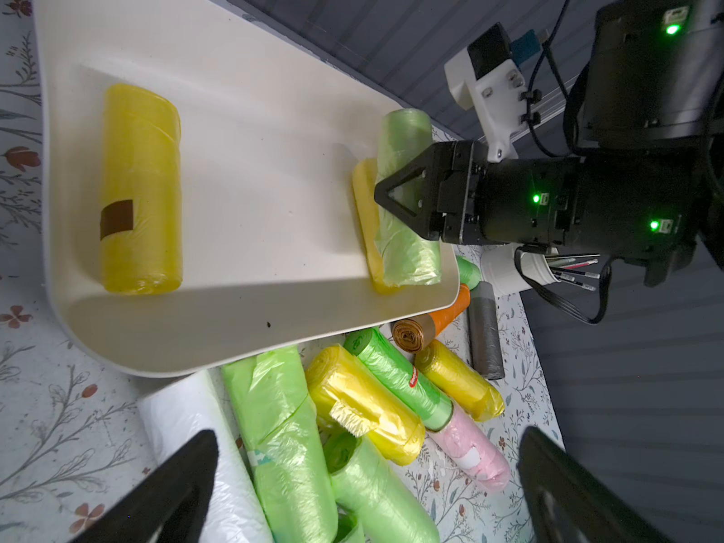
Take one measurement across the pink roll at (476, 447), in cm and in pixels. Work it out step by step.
Actual size ≈ 4.7 cm
Edges: (458, 465), (487, 437)
Size in pixels = √((487 - 458)² + (465 - 437)²) = 40 px
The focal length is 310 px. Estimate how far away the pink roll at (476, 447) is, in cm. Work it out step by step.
Depth = focal length × actual size / size in pixels = 310 × 4.7 / 40 = 36.4 cm
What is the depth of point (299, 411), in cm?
22.7
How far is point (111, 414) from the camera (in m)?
0.191
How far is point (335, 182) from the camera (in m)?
0.380
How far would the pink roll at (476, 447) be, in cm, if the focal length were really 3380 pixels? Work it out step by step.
Depth = focal length × actual size / size in pixels = 3380 × 4.7 / 40 = 397.1 cm
